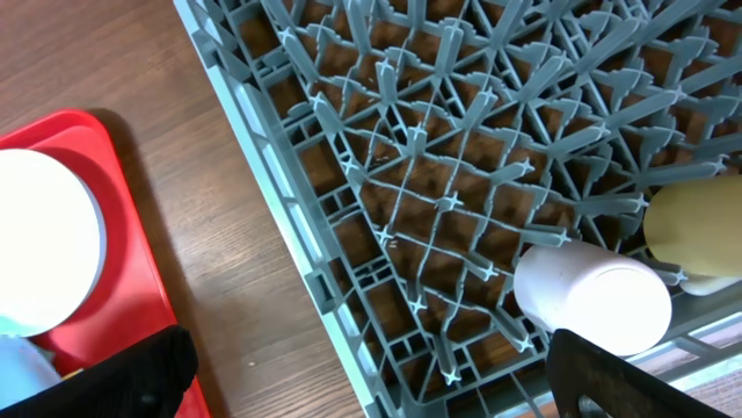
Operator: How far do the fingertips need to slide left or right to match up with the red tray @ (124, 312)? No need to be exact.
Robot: 25 centimeters left
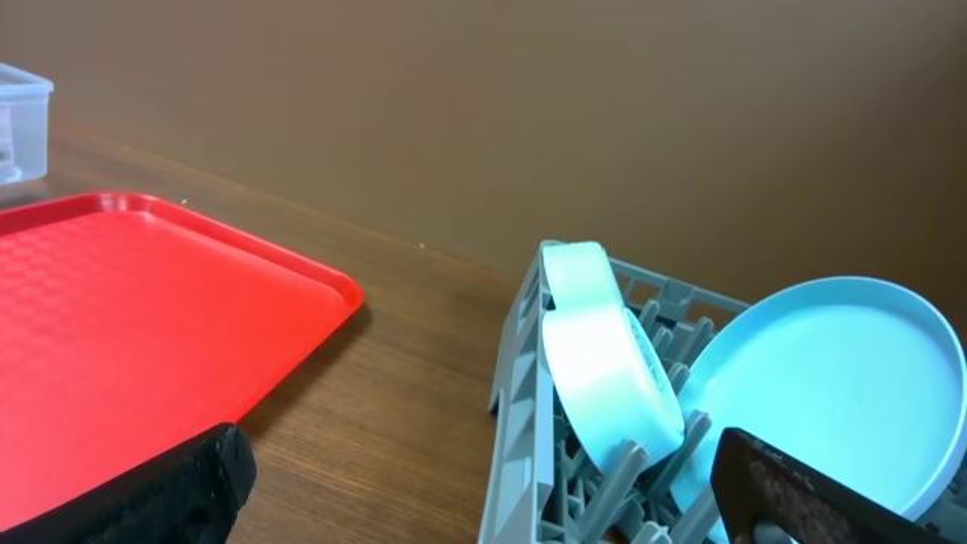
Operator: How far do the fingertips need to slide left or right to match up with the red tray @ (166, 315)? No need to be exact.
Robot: 24 centimeters left
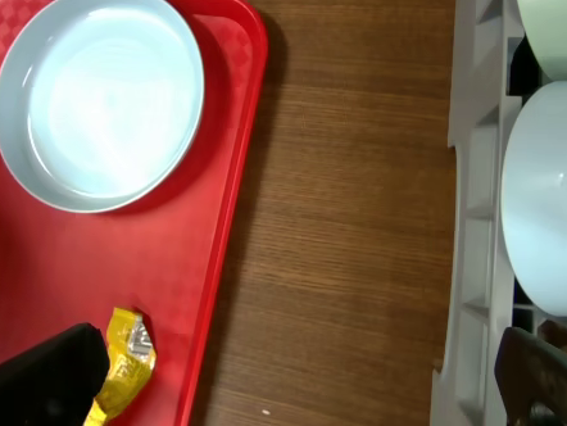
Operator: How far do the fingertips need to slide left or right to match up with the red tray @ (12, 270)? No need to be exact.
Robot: 24 centimeters left
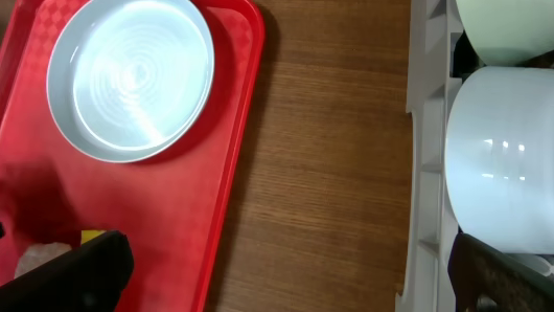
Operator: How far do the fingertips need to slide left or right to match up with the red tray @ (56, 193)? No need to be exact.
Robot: 24 centimeters left
